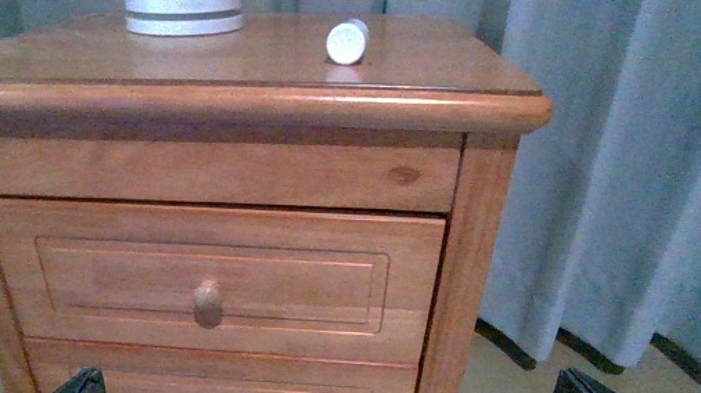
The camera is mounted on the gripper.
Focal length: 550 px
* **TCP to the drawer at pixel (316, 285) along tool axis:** 310 millimetres
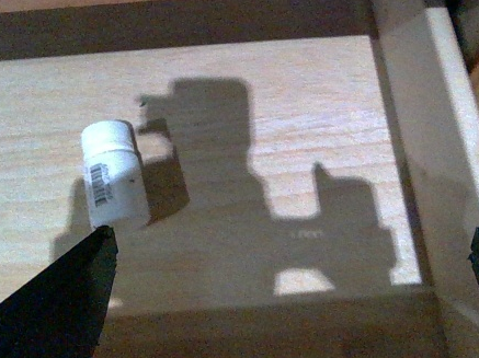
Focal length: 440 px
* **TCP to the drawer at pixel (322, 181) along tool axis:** 130 millimetres
